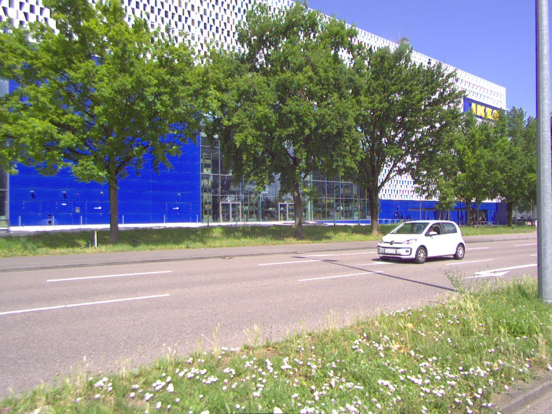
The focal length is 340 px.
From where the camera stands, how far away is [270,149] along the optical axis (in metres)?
21.6

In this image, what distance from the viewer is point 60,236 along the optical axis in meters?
18.2

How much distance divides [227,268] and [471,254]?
10265 mm

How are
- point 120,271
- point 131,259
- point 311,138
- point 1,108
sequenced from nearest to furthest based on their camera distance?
point 120,271 → point 131,259 → point 1,108 → point 311,138

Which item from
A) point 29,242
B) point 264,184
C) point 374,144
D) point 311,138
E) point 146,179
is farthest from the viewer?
point 146,179

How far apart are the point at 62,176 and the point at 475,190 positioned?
46.1m

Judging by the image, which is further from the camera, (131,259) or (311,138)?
(311,138)

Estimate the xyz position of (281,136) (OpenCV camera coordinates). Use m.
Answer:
(0.27, -3.91, 19.60)

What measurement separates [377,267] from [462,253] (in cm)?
505

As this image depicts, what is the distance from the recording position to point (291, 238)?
21.4 metres

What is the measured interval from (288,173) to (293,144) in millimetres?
3430

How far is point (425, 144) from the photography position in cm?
2808

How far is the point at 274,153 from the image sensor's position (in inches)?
843

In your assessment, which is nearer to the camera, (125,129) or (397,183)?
(125,129)

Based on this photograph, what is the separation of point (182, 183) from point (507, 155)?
120 ft

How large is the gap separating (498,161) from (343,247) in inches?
1220

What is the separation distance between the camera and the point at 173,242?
60.2 feet

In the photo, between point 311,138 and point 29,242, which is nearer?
point 29,242

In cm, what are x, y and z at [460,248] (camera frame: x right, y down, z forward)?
(707, 155, 1327)

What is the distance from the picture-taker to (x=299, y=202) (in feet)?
78.6

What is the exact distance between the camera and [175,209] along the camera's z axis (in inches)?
1385

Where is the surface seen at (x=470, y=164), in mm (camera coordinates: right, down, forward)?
(22551, -4687, 40124)

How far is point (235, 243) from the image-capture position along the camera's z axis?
18.5 m
